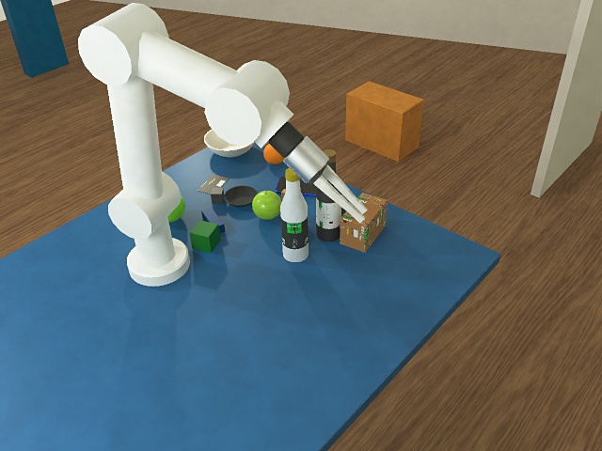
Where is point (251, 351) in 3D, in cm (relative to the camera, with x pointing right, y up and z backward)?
(-9.7, -24.9, -118.5)

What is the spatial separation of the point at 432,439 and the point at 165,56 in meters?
1.543

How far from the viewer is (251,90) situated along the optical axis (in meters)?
0.969

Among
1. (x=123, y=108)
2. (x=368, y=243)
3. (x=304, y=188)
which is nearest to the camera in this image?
(x=123, y=108)

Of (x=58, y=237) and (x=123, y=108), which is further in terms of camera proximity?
(x=58, y=237)

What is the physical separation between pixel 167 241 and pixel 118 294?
0.158 meters

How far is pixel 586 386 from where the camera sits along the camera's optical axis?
83.91 inches

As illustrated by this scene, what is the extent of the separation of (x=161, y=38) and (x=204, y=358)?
23.59 inches

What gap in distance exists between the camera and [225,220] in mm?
1518

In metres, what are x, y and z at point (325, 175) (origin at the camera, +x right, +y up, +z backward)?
(0.045, 0.090, -1.078)

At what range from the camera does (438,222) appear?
2882 mm

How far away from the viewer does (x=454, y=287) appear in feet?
4.305

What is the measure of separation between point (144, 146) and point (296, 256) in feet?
1.423

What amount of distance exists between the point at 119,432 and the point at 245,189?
0.735 metres

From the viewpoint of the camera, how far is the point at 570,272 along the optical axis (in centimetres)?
258.6

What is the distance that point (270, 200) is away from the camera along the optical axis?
1.473m

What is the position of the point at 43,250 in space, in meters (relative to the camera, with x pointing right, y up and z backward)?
(-0.618, -0.060, -1.444)

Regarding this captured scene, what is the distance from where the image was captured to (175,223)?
4.968 feet

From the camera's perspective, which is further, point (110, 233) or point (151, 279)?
point (110, 233)

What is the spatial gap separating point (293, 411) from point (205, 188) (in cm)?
74.3

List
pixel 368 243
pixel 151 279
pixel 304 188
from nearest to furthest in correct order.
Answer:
pixel 151 279, pixel 368 243, pixel 304 188

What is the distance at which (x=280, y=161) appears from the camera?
5.552 ft
